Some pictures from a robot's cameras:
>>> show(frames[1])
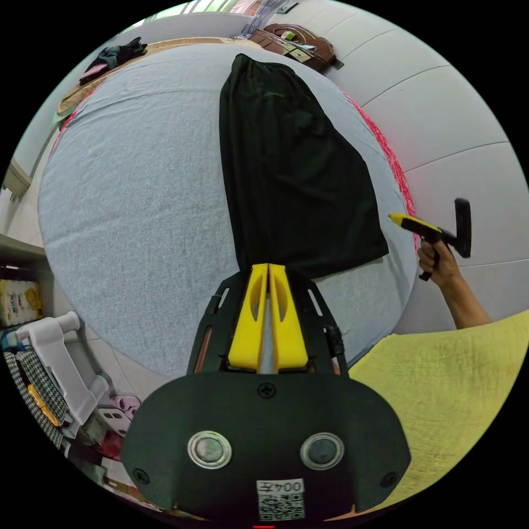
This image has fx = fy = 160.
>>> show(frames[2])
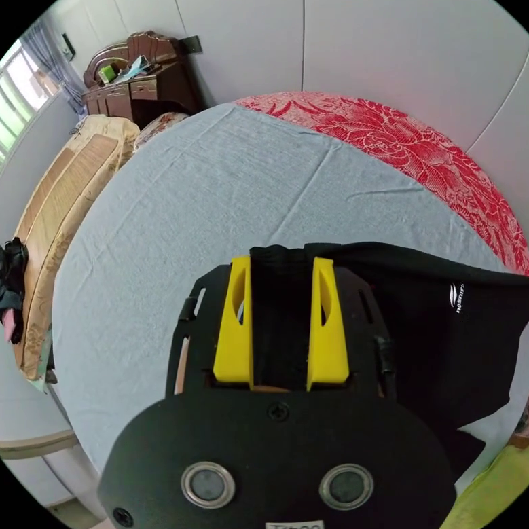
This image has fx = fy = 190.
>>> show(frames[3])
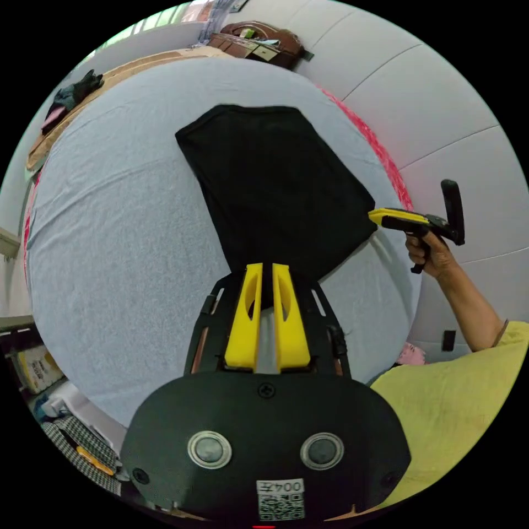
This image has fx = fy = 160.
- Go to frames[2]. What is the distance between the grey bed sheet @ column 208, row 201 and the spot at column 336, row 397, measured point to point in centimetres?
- I'd say 38.7 cm.
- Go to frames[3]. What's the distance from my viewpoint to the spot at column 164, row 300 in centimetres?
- 16.2 cm from the camera.
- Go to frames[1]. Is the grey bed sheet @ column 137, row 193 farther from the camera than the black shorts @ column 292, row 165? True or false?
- False
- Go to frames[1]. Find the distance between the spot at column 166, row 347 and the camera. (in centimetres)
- Looks like 15.8 cm.
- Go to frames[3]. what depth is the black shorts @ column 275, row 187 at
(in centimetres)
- Close to 22.3 cm.
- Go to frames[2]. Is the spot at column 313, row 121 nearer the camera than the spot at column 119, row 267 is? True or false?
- False
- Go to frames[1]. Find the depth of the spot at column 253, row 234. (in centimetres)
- About 21.1 cm from the camera.
